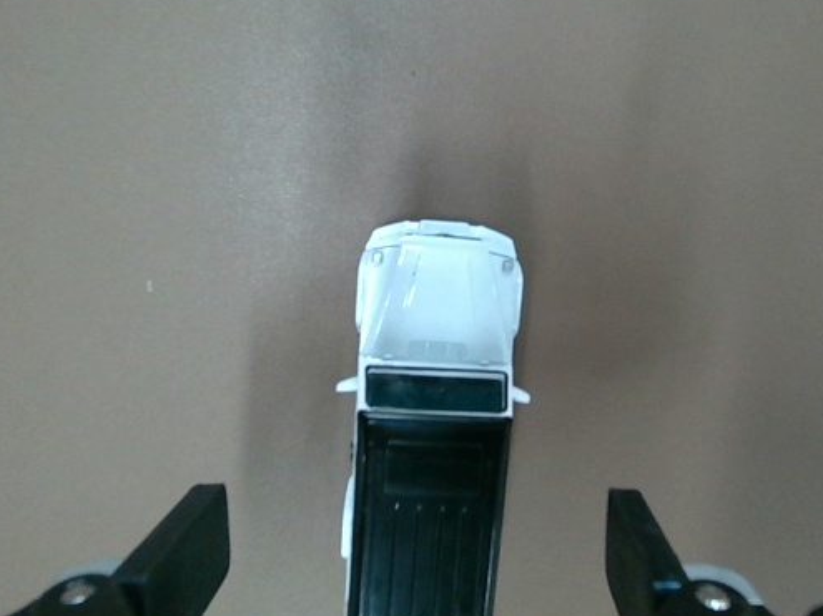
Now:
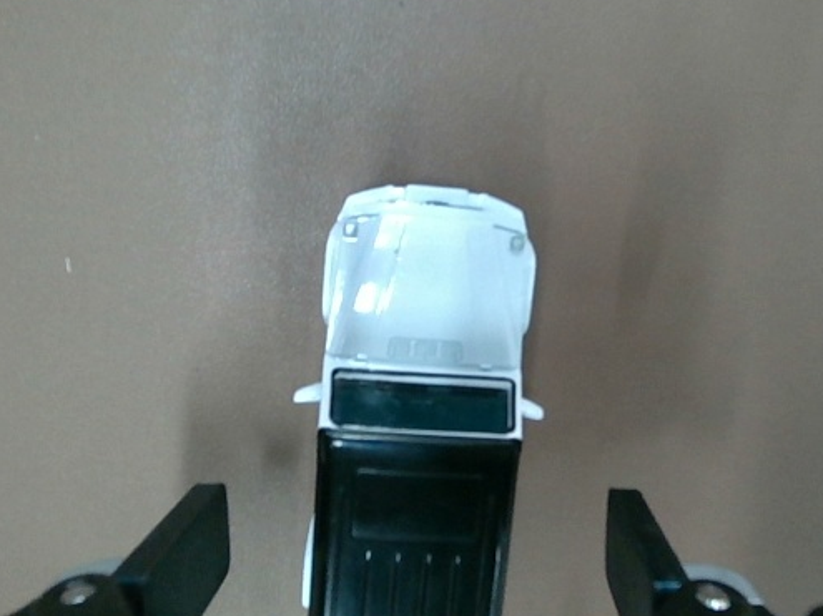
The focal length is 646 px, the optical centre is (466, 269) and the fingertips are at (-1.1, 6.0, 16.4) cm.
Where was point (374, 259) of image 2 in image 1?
[397, 280]
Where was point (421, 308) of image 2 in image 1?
[433, 317]
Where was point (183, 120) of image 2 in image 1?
[240, 169]
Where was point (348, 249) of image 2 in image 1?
[375, 273]
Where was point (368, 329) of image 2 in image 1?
[392, 334]
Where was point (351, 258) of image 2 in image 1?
[378, 280]
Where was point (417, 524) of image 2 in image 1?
[433, 482]
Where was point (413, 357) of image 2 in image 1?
[427, 356]
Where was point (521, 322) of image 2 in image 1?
[512, 327]
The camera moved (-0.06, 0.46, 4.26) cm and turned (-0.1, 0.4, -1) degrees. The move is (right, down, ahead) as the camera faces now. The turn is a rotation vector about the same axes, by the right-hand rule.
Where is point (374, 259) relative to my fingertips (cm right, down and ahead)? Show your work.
Same point in image 1: (397, 280)
Lens distortion: small
With the camera's turn undone = (397, 280) rotated by (0.1, -0.4, 1) degrees = (392, 278)
Parallax in y = 278 - 259 = 19 px
Pixels from centre = 278 - 269 = 9 px
Depth = (focal length * move down - pixels from centre * move ahead) / parallax = (646 * 0.46 - 9 * 4.26) / 19 = (297.16 - 38.34) / 19 = 258.82 / 19 = 13.6 cm
Right of the camera = (x - centre x) * depth / focal length = (374 - 466) * 13.6 / 646 = -1.9 cm
Down from the camera = (y - centre y) * depth / focal length = (259 - 269) * 13.6 / 646 = -0.2 cm
Offset = (right, down, depth) - fingertips = (-1.9, -0.2, 13.6) - (-1.1, 6.0, 16.4) = (-0.8, -6.2, -2.8) cm
Would the fingertips close on that exact spot? no
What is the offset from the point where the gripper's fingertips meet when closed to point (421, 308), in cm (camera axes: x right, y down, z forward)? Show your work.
Same point in image 1: (433, 317)
Lens distortion: small
With the camera's turn undone = (433, 317) rotated by (0.1, -0.4, 1) degrees = (428, 315)
Parallax in x = 428 - 421 = 7 px, too small to triangulate
Depth ~ 14.6 cm
Right of the camera = (x - centre x) * depth / focal length = (421 - 466) * 14.6 / 646 = -1.0 cm
Down from the camera = (y - centre y) * depth / focal length = (308 - 269) * 14.6 / 646 = 0.9 cm
Offset = (right, down, depth) - fingertips = (-1.0, 0.9, 14.6) - (-1.1, 6.0, 16.4) = (0.1, -5.1, -1.8) cm
Would the fingertips close on that exact spot? no
